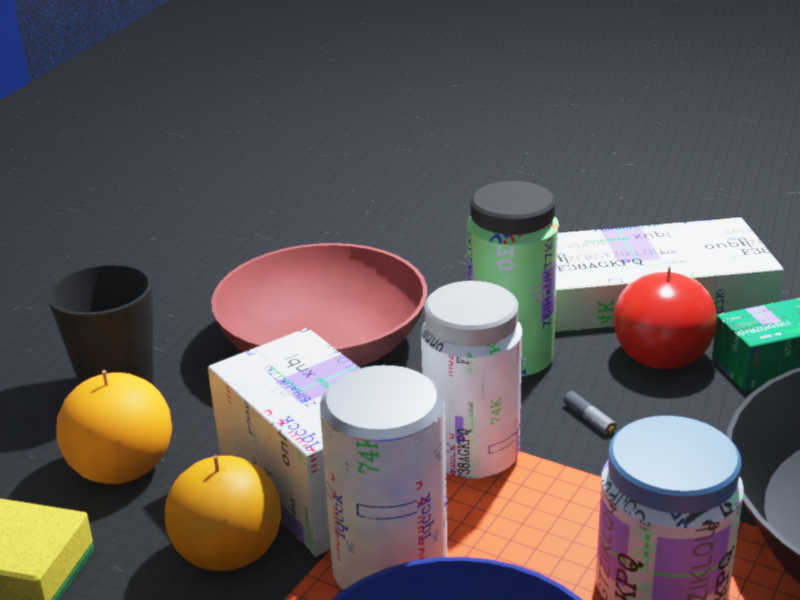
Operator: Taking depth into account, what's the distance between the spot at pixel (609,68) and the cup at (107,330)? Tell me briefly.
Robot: About 31.8 inches.
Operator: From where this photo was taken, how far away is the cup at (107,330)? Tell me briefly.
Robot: I'd say 32.0 inches.
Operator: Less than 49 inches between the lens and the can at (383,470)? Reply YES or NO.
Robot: YES.
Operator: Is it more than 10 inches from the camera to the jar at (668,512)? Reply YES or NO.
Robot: YES.
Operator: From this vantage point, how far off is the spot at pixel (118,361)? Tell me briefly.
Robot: Looks like 32.7 inches.
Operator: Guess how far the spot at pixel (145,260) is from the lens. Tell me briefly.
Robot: I'd say 41.2 inches.
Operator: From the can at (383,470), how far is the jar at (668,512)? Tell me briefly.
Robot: approx 5.7 inches
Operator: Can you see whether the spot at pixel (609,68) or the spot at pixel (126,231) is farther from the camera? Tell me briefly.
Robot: The spot at pixel (609,68) is further away.
